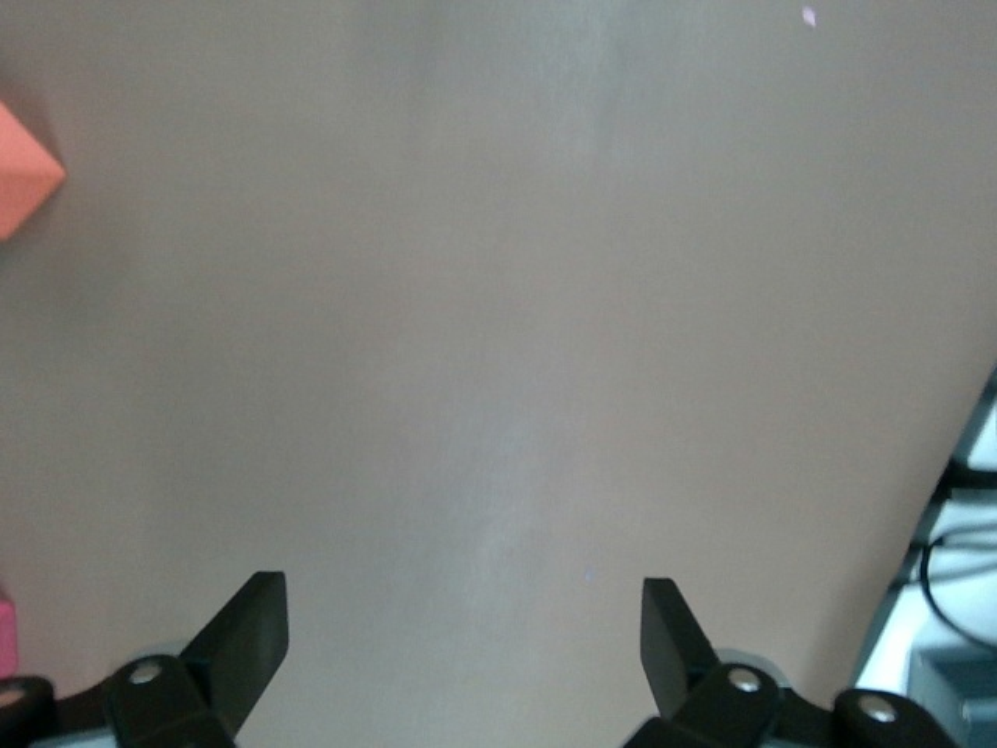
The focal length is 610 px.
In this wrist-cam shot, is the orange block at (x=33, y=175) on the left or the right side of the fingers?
left
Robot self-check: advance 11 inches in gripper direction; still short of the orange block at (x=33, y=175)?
no
